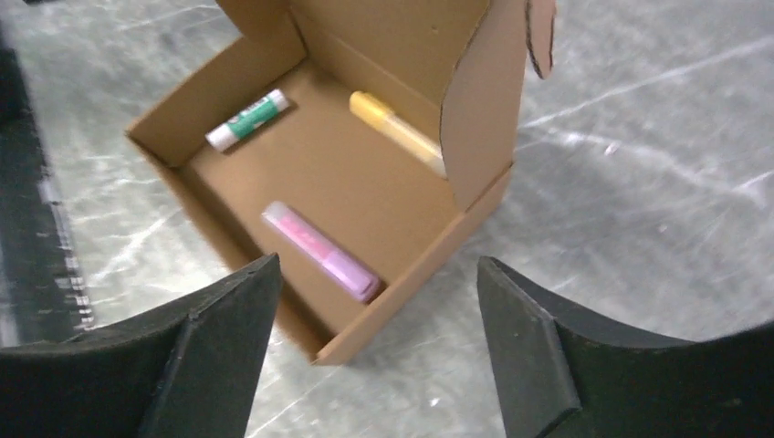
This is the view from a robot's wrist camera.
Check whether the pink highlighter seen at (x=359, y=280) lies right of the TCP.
no
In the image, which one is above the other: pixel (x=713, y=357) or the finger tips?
The finger tips appear above pixel (x=713, y=357) in the image.
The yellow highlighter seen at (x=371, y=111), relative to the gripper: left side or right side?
Hmm, left.
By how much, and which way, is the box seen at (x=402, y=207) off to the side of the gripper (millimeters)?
Looks like 12 mm right.
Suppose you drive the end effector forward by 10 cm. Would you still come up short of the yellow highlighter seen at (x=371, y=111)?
yes
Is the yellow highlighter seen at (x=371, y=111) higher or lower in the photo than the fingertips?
The yellow highlighter seen at (x=371, y=111) is higher in the photo.
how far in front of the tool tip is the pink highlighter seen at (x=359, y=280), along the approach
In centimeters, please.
Something like 7.6 cm.
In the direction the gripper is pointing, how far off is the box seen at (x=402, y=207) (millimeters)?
Roughly 142 mm.
